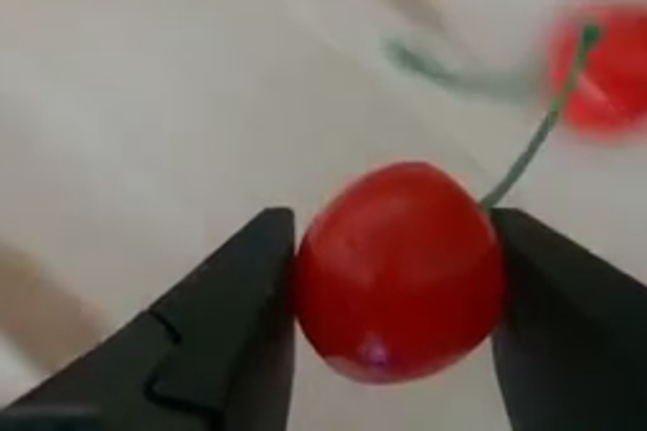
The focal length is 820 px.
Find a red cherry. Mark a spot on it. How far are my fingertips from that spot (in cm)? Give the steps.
Where the fingertips would meet: pixel (407, 253), depth: about 11.0 cm
Red cherry: pixel (402, 257), depth: about 9.2 cm
Forward = object depth - fingertip depth = 9.2 - 11.0 = -1.8 cm
Right of the fingertips: about -0.2 cm
Down from the fingertips: about -0.3 cm
Straight-line distance = sqrt(forward^2 + right^2 + down^2) = sqrt((-1.8)^2 + (-0.2)^2 + (-0.3)^2) = 1.8 cm
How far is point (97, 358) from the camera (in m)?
0.066
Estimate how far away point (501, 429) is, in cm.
15.6
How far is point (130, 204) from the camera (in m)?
0.163
